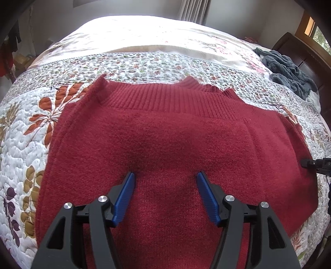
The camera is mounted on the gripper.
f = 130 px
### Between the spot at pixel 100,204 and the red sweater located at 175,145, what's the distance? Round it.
9 centimeters

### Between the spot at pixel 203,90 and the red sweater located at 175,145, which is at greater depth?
the spot at pixel 203,90

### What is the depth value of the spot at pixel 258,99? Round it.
28 centimeters

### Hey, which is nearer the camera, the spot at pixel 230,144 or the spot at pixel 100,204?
the spot at pixel 100,204

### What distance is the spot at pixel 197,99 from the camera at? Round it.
19 centimeters

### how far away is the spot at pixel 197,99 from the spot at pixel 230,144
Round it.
9 centimeters

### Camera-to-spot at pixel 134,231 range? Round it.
9 centimeters

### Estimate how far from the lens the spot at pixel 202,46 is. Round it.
44 centimeters

